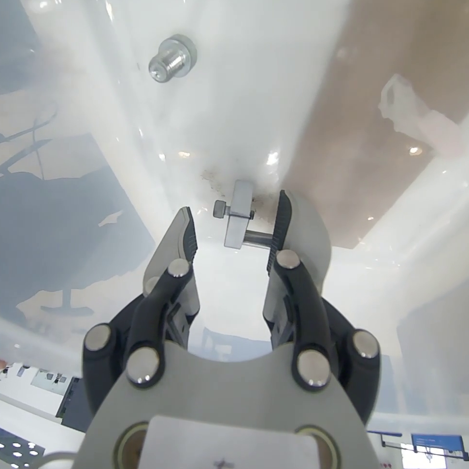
Is the stubby bolt near (173, 60)'s pixel column index in the image higher than the white plastic clip's?
Answer: no
Shifting the stubby bolt near (173, 60) which way, left or right in the camera view, would widen the horizontal gap between it and the white plastic clip?
Answer: left
